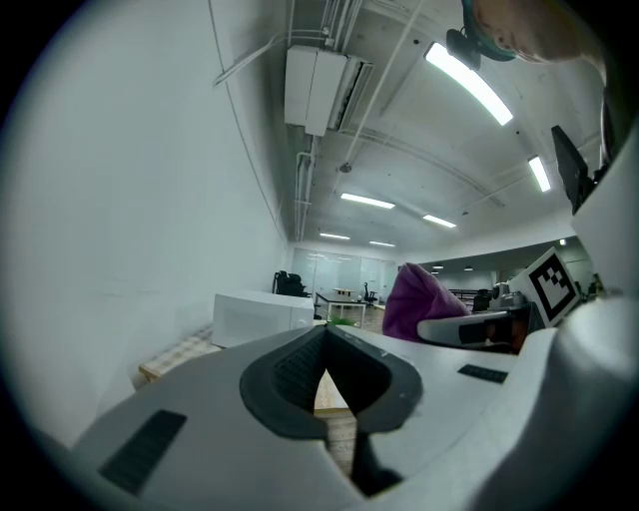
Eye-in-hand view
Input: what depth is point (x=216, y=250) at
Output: 0.98 m
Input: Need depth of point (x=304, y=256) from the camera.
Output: 5.61 m
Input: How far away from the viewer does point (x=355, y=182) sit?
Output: 3.52 m
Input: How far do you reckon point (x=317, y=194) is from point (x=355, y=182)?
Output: 1.27 m
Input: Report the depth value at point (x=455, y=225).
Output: 3.30 m
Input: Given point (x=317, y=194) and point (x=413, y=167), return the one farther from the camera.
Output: Point (x=317, y=194)
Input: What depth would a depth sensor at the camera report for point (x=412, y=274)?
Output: 0.17 m
